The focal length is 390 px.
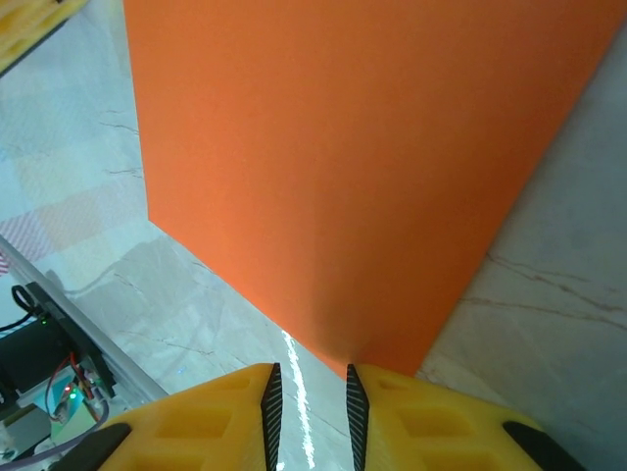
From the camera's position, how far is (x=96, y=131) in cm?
13.4

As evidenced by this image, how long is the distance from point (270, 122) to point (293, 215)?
0.065 feet

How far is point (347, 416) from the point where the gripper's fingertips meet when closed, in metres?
0.022

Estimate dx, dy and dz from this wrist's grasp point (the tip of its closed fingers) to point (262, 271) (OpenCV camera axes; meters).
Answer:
(-0.014, -0.026, 0.009)

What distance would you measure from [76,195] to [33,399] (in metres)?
0.338

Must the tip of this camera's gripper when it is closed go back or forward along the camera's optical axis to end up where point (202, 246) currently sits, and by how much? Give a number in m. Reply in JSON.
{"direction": "forward", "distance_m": 0.026}

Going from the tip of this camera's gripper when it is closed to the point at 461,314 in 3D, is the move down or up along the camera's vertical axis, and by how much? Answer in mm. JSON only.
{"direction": "up", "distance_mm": 22}

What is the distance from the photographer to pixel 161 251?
0.144 m

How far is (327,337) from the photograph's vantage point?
0.311 feet

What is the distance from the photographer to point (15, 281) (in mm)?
624

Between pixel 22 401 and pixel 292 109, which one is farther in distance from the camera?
pixel 22 401

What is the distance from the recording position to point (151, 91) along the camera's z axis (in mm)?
99

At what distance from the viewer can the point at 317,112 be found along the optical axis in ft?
0.217

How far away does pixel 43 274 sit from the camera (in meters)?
0.391

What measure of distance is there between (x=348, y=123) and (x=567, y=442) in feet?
0.206

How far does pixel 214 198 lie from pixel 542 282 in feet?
0.252

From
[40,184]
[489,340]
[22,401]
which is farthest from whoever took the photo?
[22,401]

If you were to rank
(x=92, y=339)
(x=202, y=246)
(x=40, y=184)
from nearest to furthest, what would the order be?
(x=202, y=246)
(x=40, y=184)
(x=92, y=339)

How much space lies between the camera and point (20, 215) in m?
0.328

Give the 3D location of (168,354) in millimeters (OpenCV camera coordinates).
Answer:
(-74, 62, 203)

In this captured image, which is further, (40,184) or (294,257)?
(40,184)

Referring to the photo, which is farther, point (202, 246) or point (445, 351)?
point (202, 246)

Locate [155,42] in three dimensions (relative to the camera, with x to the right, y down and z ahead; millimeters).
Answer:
(-36, -45, 88)

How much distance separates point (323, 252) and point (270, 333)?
0.044m

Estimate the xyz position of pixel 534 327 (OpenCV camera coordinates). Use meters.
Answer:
(0.034, 0.013, 0.057)

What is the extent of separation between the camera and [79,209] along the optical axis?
193 mm

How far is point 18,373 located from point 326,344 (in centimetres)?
42.4
